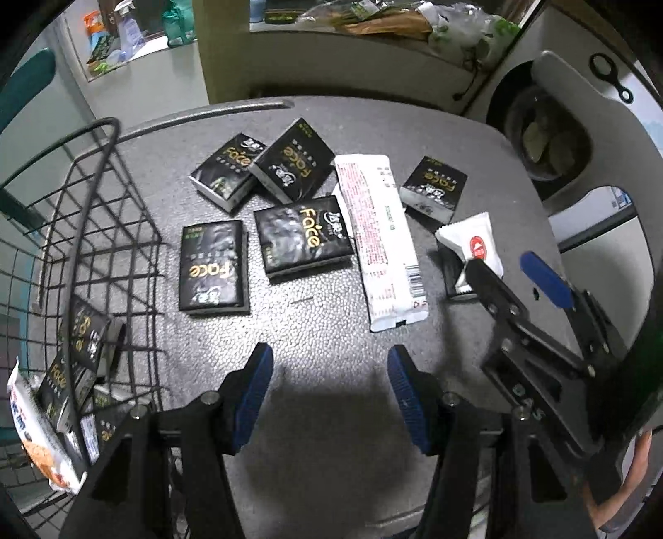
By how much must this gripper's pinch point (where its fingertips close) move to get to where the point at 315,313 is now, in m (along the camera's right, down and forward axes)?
(-0.010, -0.010, 0.043)

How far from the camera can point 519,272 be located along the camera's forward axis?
0.22m

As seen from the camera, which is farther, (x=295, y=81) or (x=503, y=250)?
(x=295, y=81)

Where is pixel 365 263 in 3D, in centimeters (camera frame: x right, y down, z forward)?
(2.4, -1.0, 17.5)

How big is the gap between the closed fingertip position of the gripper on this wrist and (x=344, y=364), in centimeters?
4.6

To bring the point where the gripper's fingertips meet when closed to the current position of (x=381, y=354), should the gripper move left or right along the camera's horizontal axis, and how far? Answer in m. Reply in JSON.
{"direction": "right", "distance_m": 0.037}

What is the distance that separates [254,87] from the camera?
1.785 ft

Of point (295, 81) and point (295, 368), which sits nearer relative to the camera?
point (295, 368)

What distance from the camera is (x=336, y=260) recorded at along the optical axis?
0.553 ft

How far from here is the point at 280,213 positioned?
6.38 inches

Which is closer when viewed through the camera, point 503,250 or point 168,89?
point 503,250

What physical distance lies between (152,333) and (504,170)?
16.54 inches

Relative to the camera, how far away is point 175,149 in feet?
0.61

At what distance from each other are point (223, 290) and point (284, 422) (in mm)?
96

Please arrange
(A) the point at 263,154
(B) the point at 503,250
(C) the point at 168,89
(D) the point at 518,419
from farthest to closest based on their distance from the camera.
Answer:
(C) the point at 168,89 → (B) the point at 503,250 → (A) the point at 263,154 → (D) the point at 518,419

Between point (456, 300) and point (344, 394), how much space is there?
119 mm

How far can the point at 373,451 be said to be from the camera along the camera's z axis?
0.509 feet

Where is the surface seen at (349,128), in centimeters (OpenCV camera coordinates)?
(2.0, -14.9, 22.4)

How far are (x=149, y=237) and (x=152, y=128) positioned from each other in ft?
0.44

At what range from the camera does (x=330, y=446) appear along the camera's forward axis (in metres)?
0.15

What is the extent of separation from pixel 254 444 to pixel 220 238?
14.1cm

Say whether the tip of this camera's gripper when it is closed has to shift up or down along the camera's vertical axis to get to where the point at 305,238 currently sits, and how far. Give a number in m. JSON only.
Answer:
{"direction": "up", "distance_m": 0.059}

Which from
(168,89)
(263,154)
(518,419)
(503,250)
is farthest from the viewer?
(168,89)

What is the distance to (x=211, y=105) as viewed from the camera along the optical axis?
20.4cm

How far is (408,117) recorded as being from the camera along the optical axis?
0.25 m

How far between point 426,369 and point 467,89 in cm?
81.3

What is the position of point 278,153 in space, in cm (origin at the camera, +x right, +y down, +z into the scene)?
(-3.6, -8.6, 16.0)
